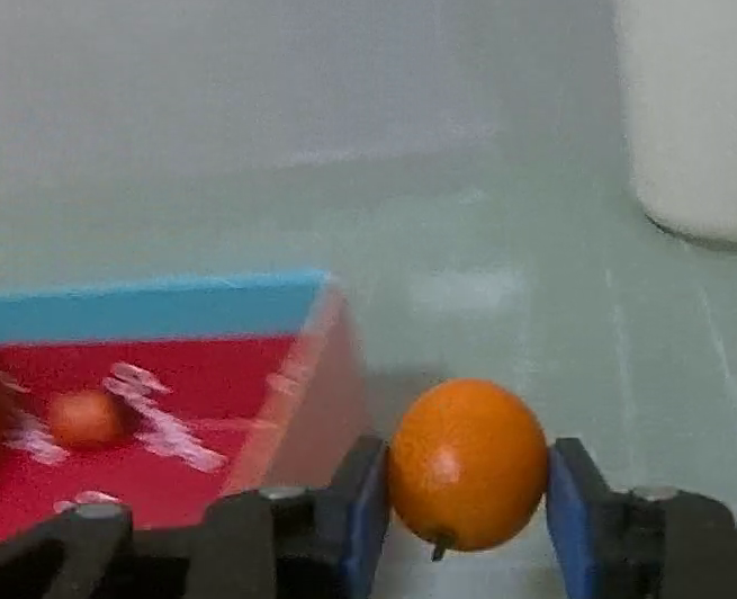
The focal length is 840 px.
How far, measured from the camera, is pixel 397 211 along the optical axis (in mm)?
478

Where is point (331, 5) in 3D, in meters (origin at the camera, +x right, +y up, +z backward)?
(-0.026, 0.180, -0.496)

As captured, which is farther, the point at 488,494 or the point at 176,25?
the point at 176,25

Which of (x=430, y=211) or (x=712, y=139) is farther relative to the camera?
(x=430, y=211)

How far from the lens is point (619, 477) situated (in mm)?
241

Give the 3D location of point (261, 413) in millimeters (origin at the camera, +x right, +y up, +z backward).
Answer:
(-39, -41, -299)

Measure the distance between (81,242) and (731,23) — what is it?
0.420 meters

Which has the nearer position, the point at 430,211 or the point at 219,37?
the point at 430,211

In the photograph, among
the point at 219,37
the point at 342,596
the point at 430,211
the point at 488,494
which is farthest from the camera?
the point at 219,37

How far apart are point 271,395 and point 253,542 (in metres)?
0.203

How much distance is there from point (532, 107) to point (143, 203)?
0.281 m

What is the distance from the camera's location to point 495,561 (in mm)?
223

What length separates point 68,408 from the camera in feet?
0.996

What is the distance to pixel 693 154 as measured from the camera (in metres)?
0.347

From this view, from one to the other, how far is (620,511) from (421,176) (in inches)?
17.07

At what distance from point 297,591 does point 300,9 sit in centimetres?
45.2

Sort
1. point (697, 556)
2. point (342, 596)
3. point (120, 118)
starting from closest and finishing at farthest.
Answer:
point (697, 556)
point (342, 596)
point (120, 118)

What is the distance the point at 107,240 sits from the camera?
538mm

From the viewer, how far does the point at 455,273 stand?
39.2 cm

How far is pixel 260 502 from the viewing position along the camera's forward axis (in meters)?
0.105

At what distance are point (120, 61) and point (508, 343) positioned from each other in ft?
1.186

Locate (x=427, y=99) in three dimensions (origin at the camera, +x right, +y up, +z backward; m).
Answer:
(0.035, 0.123, -0.509)

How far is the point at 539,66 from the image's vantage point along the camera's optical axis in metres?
0.483
